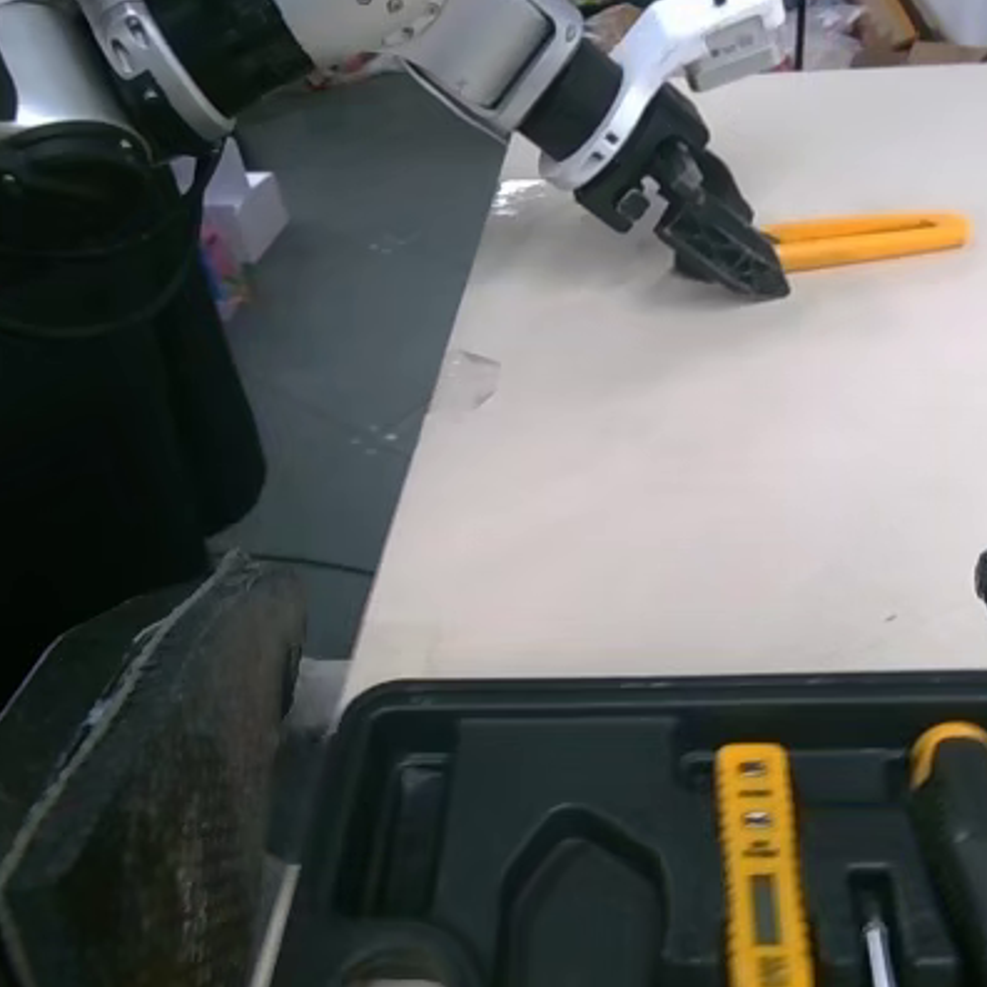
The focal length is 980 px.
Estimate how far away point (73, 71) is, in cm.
33.1
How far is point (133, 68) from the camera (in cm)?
34.1
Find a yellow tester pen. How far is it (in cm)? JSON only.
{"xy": [771, 968], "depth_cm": 21.3}
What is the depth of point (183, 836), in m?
0.067
